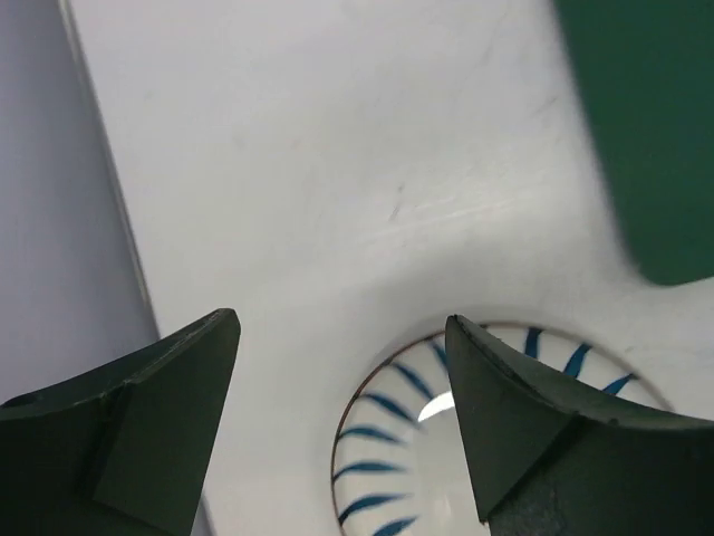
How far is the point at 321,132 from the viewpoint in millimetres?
277

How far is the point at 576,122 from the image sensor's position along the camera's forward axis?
0.241 meters

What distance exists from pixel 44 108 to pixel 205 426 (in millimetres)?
323

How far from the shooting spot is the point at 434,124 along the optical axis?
0.853 feet

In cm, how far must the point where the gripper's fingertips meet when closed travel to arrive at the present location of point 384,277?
12.7

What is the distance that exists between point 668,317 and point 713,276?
0.030m

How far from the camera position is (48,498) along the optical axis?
63 millimetres

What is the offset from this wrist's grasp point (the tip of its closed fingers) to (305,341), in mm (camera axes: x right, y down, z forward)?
(-28, 28, 140)

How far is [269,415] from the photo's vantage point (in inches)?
11.78

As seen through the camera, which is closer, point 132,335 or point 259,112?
point 259,112

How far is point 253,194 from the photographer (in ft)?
0.956

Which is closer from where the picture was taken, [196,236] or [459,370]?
[459,370]

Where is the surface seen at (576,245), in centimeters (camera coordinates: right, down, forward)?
(12.5, -1.6, 24.5)

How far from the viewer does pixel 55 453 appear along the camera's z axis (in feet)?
0.203

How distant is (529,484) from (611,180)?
21.2 cm

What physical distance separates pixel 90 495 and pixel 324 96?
0.831ft

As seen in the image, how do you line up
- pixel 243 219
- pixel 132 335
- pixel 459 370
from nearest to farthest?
pixel 459 370 → pixel 243 219 → pixel 132 335

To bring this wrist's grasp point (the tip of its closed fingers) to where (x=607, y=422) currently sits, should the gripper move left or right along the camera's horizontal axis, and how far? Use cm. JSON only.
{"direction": "right", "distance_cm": 4.0}

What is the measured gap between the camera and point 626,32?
23.0cm

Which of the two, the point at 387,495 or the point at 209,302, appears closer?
the point at 387,495

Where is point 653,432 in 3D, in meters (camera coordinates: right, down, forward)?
(0.031, 0.017, 0.046)

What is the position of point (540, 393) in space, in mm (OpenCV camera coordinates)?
(34, 22, 80)

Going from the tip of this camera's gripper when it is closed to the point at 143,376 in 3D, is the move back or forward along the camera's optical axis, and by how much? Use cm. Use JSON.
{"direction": "back", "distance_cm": 6.1}

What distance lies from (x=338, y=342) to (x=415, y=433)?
0.246 feet

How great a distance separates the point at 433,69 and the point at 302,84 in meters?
0.082

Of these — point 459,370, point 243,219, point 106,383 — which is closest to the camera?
point 106,383

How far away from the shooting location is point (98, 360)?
318 mm
